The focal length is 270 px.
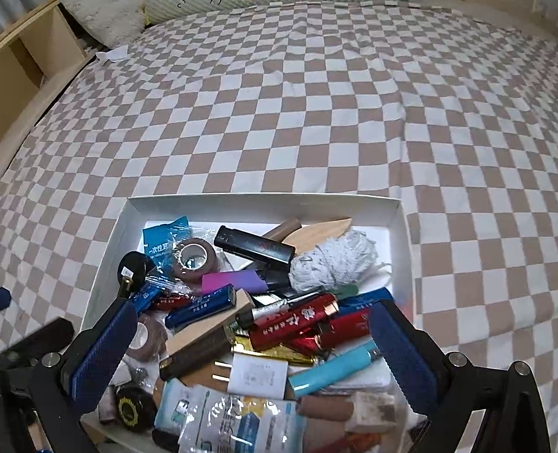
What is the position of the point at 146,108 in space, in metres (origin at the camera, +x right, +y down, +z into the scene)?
(-0.255, -0.232, 0.454)

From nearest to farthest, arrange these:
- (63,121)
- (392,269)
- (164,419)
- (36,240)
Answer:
1. (164,419)
2. (392,269)
3. (36,240)
4. (63,121)

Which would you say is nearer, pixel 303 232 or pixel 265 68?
pixel 303 232

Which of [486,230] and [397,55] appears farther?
[397,55]

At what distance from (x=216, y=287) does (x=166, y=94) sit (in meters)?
0.415

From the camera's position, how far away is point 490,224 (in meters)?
0.265

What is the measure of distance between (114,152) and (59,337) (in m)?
0.400

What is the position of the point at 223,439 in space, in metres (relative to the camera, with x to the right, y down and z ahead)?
(-0.038, 0.167, 0.163)

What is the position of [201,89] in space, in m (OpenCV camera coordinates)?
(-0.141, -0.259, 0.454)

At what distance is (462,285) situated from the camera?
24.0 centimetres

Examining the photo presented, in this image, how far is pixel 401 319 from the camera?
0.303 ft

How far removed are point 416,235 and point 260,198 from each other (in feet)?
0.574

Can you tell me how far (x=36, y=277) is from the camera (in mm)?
300

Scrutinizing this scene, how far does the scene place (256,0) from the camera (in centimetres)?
65.1

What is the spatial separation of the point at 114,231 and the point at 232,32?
60.9 cm

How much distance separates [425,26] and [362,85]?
1.342 ft

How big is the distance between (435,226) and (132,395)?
362 millimetres

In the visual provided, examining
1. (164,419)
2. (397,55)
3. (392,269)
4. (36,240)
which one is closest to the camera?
(164,419)

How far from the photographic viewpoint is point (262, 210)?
289mm

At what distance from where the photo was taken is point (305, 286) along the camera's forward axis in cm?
23.9

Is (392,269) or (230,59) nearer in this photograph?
(392,269)

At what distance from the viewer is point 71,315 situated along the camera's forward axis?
0.902ft

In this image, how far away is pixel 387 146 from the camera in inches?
13.19
